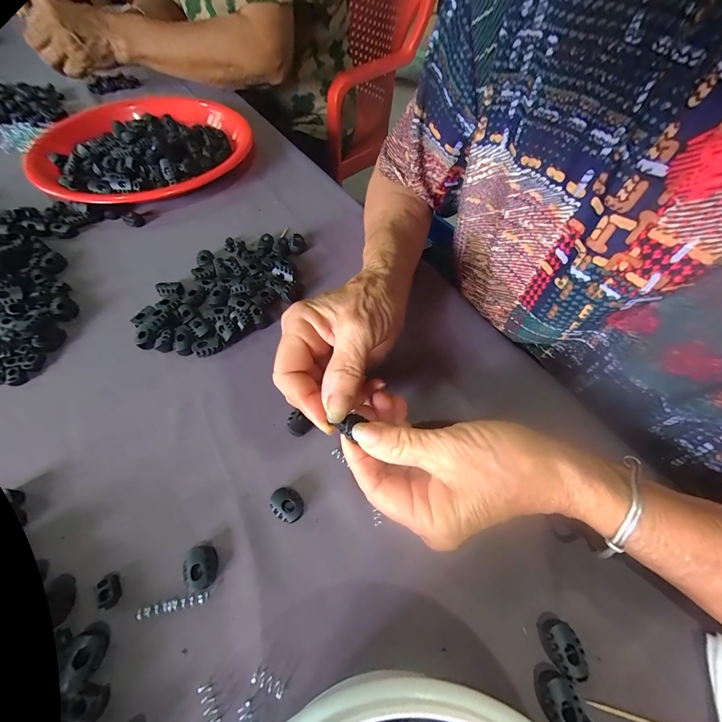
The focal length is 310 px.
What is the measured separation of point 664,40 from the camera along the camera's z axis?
0.131 m

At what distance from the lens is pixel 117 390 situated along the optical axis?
0.243 meters

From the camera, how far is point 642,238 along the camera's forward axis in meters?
0.153

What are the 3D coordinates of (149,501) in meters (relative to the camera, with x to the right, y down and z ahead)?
(-0.137, 0.091, 0.202)

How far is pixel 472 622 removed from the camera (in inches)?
6.82

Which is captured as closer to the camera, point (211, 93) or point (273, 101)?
point (211, 93)

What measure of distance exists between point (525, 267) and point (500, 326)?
0.057m

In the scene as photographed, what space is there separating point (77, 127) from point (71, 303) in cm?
30.8

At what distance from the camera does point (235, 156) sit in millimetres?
381

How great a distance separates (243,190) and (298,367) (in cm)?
30.8

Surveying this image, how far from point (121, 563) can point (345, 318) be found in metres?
0.196

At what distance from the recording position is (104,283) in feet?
1.003

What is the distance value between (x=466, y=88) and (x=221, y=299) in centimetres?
24.5

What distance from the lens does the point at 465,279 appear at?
1.012 ft

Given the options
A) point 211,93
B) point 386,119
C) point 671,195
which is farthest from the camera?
point 386,119

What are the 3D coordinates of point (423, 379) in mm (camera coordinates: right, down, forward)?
(51, 15, 254)

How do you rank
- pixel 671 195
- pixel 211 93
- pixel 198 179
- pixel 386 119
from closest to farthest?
pixel 671 195 → pixel 198 179 → pixel 211 93 → pixel 386 119

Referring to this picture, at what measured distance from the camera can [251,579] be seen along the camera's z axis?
18.2 cm

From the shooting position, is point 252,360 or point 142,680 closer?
point 142,680

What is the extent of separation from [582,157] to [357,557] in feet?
0.852

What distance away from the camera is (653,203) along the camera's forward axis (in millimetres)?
146

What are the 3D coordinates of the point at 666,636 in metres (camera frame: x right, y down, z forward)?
(0.171, 0.154, 0.175)

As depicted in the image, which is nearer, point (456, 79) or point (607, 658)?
point (607, 658)
